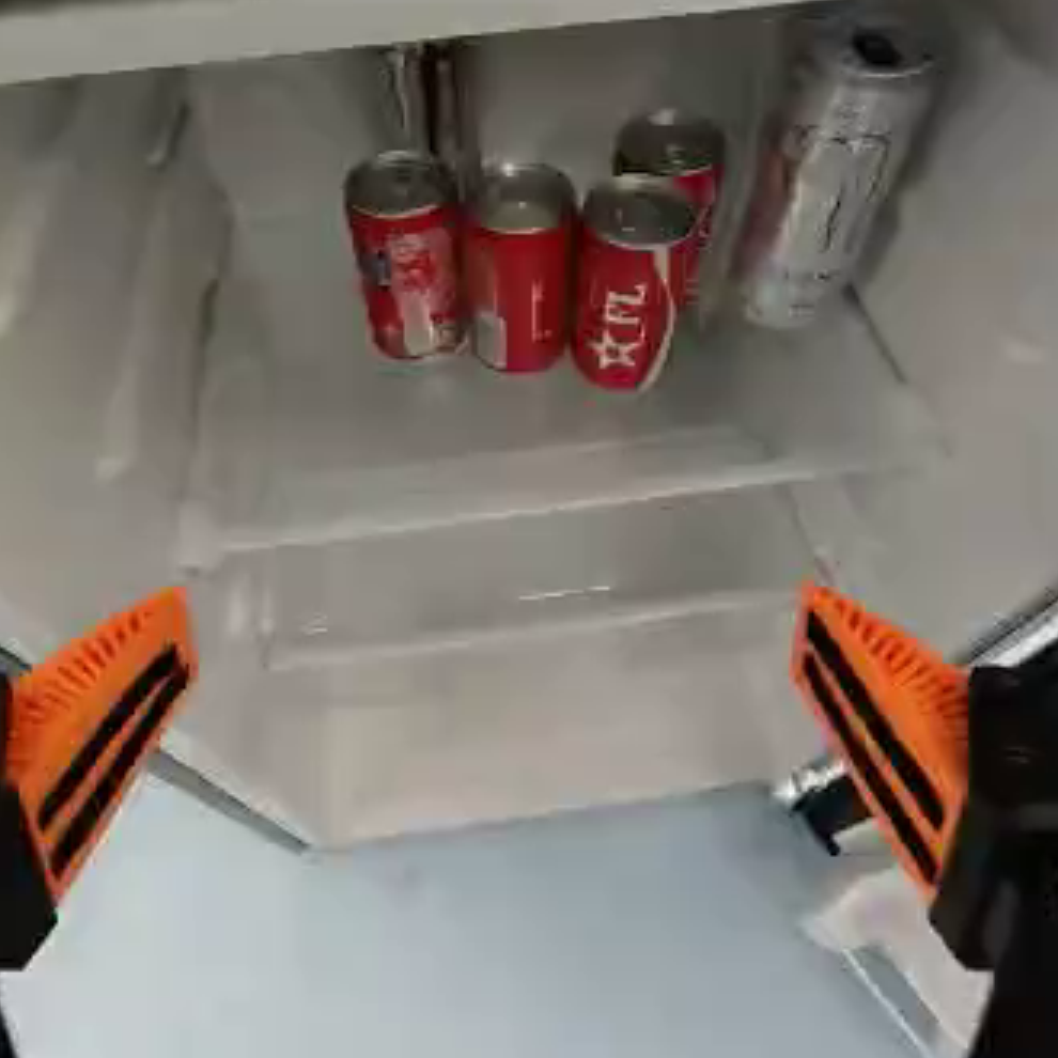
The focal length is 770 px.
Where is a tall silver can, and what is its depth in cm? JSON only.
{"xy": [831, 181], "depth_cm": 36.4}
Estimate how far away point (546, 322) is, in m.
0.400
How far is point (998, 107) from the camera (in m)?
0.324
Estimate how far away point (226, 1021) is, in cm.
56.2
